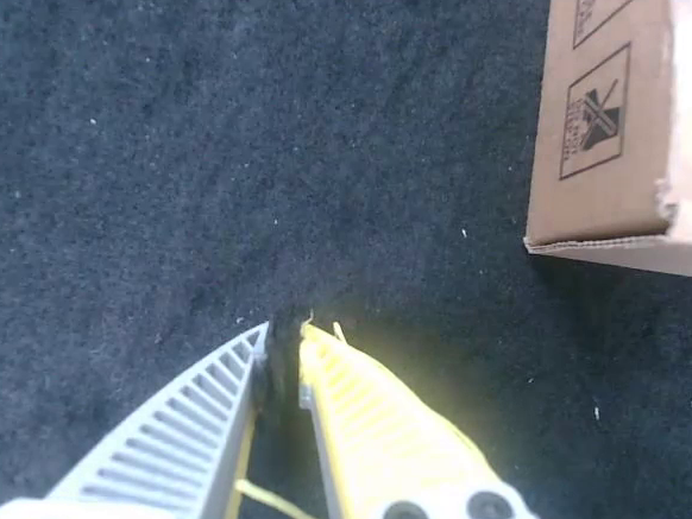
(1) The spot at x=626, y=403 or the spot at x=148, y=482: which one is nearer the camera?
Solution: spot at x=148, y=482
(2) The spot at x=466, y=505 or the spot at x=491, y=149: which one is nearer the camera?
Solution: spot at x=466, y=505
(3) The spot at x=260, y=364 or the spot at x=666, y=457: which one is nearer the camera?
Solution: spot at x=260, y=364
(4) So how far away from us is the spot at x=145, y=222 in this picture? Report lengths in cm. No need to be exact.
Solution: 13
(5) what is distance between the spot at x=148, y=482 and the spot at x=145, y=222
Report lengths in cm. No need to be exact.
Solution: 7
